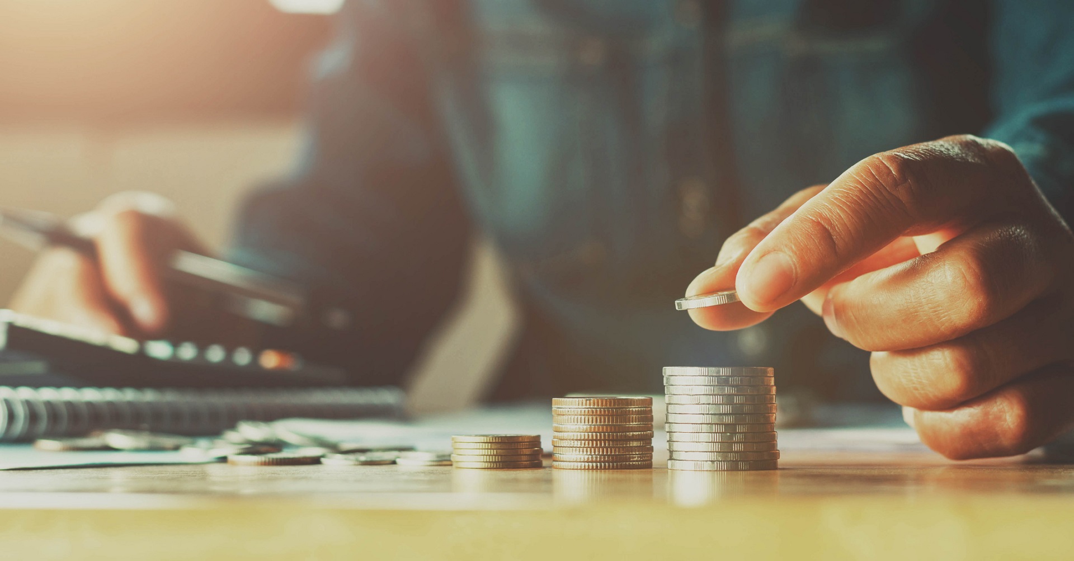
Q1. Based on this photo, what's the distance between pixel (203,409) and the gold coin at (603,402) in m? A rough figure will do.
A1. 0.19

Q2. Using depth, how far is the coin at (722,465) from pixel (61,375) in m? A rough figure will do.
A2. 0.24

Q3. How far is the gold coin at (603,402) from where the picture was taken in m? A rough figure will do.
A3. 0.28

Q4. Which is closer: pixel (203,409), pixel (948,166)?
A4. pixel (948,166)

